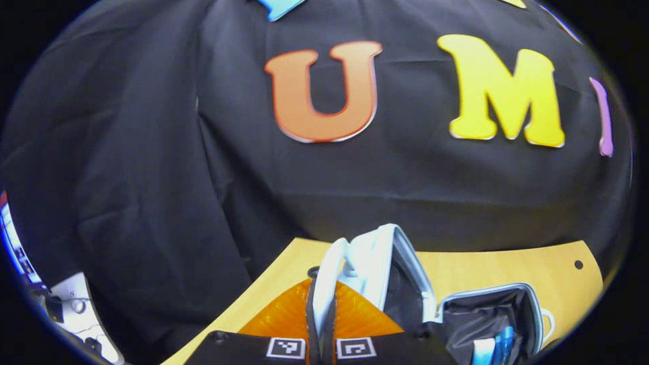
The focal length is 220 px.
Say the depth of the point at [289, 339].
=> 60 mm
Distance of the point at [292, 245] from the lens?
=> 584 mm
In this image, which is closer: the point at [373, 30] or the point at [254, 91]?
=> The point at [373, 30]
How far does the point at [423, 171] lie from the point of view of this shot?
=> 435 mm
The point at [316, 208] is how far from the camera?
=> 546 mm
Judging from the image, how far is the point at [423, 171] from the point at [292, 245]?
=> 417 mm
